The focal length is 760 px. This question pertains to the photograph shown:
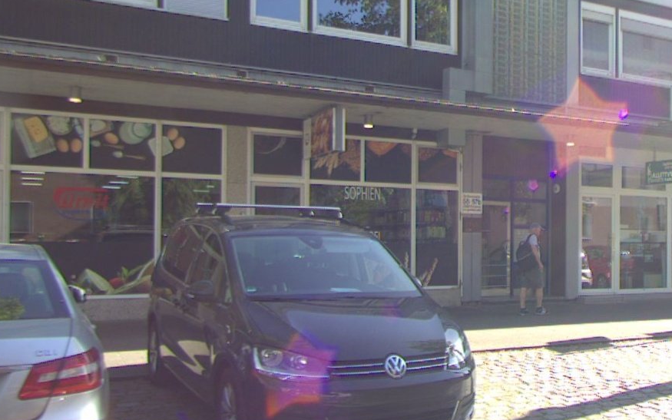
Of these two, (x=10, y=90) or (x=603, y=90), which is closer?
(x=10, y=90)

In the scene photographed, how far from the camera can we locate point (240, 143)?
44.3 feet

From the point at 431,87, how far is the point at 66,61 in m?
6.73

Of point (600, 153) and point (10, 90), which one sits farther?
point (600, 153)

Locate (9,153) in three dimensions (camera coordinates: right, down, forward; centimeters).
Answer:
(-474, -80, 1237)

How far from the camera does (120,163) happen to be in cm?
1286

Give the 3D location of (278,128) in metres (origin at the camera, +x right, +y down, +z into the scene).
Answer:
(-0.96, -1.38, 13.79)

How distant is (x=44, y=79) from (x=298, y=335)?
8.47 meters

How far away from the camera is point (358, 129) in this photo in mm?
14287

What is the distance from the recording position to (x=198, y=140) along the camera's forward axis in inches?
523

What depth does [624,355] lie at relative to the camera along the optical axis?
29.3 feet

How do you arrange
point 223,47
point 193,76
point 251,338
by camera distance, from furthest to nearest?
point 223,47 > point 193,76 > point 251,338

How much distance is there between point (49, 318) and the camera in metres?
4.38

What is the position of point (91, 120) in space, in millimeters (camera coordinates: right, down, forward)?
(-3720, -1330, 12764)

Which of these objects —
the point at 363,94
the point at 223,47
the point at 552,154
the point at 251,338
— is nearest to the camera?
the point at 251,338

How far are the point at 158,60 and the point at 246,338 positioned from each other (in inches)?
345

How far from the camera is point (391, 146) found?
47.7 feet

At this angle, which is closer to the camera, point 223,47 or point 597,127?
point 223,47

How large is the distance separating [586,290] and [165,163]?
8.87 m

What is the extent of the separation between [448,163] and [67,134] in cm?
671

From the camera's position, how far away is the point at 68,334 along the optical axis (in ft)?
14.3

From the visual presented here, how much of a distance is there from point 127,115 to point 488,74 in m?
7.06

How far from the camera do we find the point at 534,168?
16.4m
